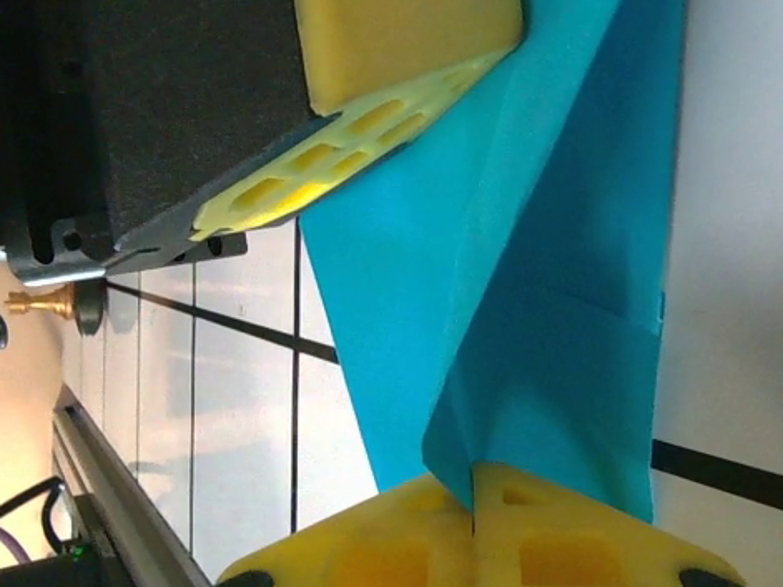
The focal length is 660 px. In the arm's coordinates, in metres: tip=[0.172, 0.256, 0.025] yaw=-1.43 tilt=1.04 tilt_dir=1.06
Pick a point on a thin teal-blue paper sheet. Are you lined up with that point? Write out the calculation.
Thin teal-blue paper sheet: at (487, 265)
Going straight down, the gripper lands at: (542, 486)
Offset right in the picture ≈ -0.007 m
Offset up in the picture ≈ 0.034 m
Picture right, in the arm's axes = (cos(yaw), sin(yaw)) = (cos(-1.43), sin(-1.43)) = (0.140, -0.990)
Picture up, in the arm's axes = (-sin(yaw), cos(yaw)) = (0.990, 0.140)
Move = offset right × picture right + offset up × picture up = -0.007 × (0.140, -0.990) + 0.034 × (0.990, 0.140) = (0.033, 0.012) m
Target = tip + move = (0.172, 0.256) + (0.033, 0.012) = (0.205, 0.268) m
Distance to move = √(0.033² + 0.012²) = 0.035 m
Lined up (within 0.02 m)? 0.035 ≥ 0.02, so no
